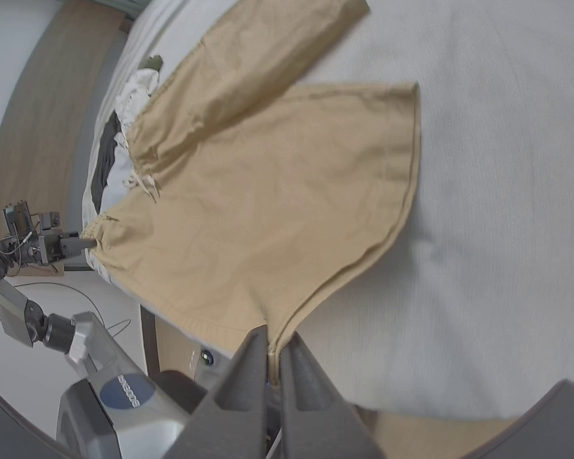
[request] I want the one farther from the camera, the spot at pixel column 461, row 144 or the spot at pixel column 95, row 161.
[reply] spot at pixel column 95, row 161
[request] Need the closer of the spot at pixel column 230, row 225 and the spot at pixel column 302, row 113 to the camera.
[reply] spot at pixel column 302, row 113
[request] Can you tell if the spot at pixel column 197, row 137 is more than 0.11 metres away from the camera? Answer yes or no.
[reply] yes
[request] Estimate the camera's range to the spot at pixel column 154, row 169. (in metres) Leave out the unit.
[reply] 0.32
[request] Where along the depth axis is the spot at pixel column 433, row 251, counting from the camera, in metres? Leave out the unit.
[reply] 0.14
